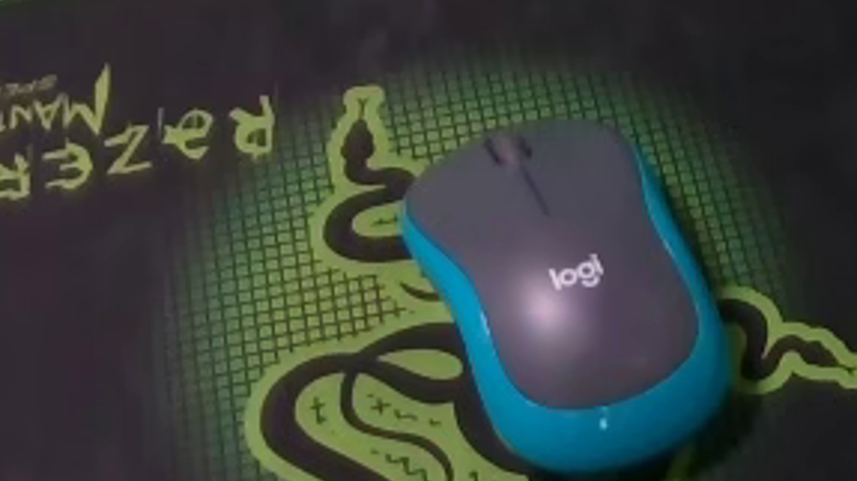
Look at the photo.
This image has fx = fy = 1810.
If the photo is revealed on screen with an upward wipe, which of the mouse or the green snake logo shows up first?
1. the mouse
2. the green snake logo

2. the green snake logo

The arm must reach the green snake logo, starting from the mouse; which direction across the image is that, left or right?
1. right
2. left

2. left

Pulling a blind down over this picture from the top, which disappears first: the green snake logo or the mouse?
1. the mouse
2. the green snake logo

1. the mouse

A pointer held at the green snake logo should indicate the mouse. Which way in the image does it aim horizontally, right or left?
1. right
2. left

1. right

